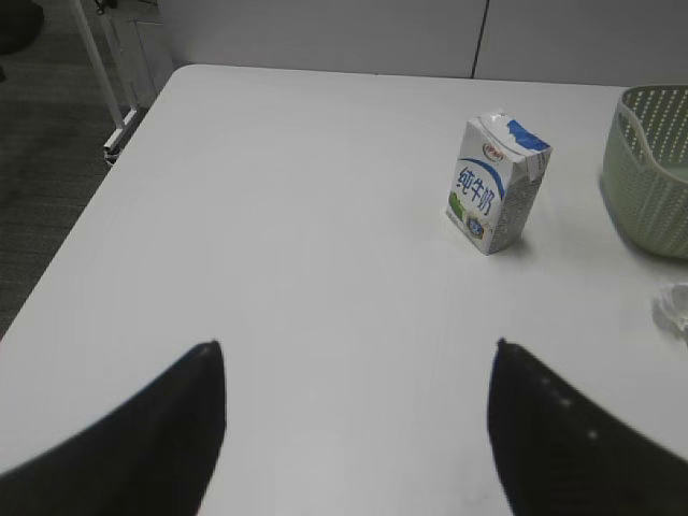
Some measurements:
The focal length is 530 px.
> Which border of the image, right or left, is nearer to the basket @ (646, 155)?
right
> To centre the milk carton @ (502, 158) in the frame, would a left or right pan of the camera help?
right
